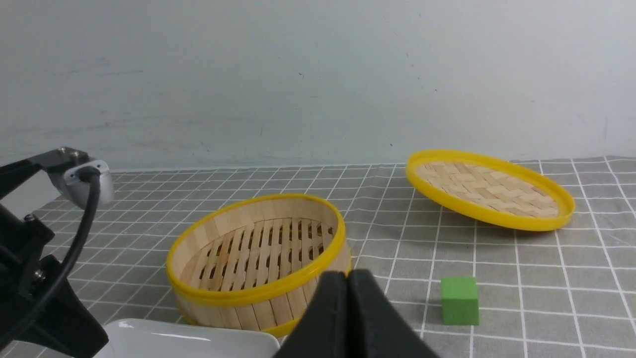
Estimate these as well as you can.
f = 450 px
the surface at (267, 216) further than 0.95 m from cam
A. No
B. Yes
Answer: A
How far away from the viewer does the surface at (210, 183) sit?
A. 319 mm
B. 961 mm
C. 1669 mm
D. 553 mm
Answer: B
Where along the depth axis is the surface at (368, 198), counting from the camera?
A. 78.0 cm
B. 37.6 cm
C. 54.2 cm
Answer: A
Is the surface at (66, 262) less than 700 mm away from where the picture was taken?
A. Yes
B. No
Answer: A
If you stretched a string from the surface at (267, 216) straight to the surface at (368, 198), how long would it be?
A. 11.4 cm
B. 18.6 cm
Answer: B
